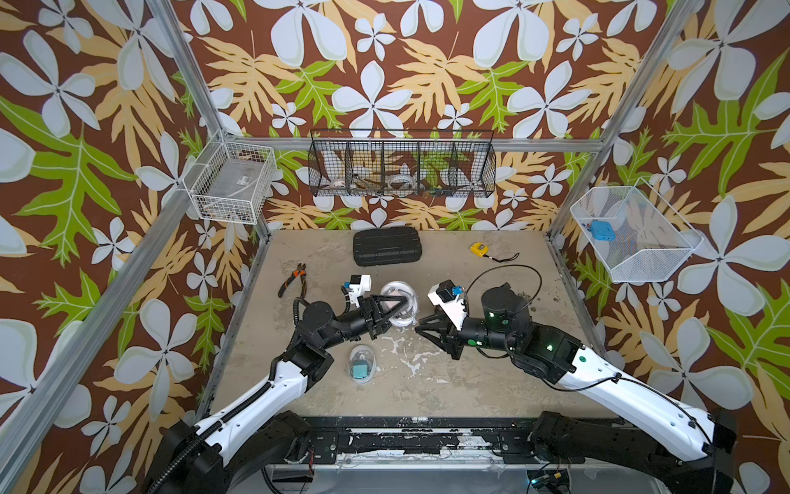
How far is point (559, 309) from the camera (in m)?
1.02
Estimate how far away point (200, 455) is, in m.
0.44
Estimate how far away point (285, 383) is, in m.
0.53
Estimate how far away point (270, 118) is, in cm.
90.4
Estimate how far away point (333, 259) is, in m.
1.15
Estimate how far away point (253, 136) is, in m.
0.95
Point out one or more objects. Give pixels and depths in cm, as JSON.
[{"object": "teal charger", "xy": [360, 371], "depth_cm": 85.2}, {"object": "orange black pliers", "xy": [301, 271], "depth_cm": 109.6}, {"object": "black wire basket", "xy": [358, 162], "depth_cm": 100.0}, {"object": "yellow tape measure", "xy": [479, 249], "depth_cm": 116.0}, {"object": "white wire basket", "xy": [229, 182], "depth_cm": 86.7}, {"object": "blue object in basket", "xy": [604, 231], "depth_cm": 87.2}]
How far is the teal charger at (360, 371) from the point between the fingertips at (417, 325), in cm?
30.2
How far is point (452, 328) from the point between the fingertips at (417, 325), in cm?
10.7
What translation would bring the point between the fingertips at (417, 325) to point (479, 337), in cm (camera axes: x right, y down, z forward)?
10.9, 0.3, -9.4
